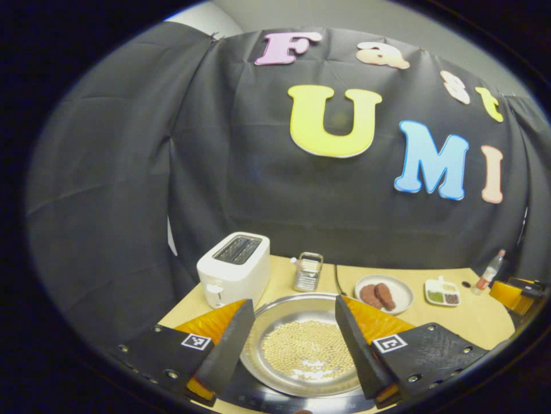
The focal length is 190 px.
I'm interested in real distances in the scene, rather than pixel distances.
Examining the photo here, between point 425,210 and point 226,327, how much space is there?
789mm

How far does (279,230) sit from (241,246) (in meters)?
0.259

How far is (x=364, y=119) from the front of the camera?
1.754ft

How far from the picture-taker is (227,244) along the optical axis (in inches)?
19.91

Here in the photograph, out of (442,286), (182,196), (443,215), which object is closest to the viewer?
(442,286)

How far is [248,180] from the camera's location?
712 millimetres

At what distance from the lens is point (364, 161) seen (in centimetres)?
58.5

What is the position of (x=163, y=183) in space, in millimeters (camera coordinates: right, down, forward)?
(-529, -124, 742)

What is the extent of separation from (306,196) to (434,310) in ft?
2.238

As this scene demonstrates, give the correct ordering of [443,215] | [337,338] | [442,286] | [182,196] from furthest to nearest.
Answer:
[182,196] → [443,215] → [442,286] → [337,338]

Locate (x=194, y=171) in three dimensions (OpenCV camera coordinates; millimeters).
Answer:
(-371, -180, 760)

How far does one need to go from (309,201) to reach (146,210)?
69.9 cm

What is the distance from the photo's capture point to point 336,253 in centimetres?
70.0

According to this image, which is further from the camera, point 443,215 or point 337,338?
point 443,215

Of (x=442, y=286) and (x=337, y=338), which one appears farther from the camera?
(x=442, y=286)

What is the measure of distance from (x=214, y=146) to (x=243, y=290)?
0.630m

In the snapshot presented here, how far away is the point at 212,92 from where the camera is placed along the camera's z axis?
25.52 inches

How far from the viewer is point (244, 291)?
37.4 centimetres

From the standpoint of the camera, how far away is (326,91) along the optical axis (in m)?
0.542

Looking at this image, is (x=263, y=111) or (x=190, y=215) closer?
(x=263, y=111)

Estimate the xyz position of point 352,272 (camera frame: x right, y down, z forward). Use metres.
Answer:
(0.293, 0.293, 0.627)

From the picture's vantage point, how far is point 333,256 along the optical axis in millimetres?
707

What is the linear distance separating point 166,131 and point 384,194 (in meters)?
1.003
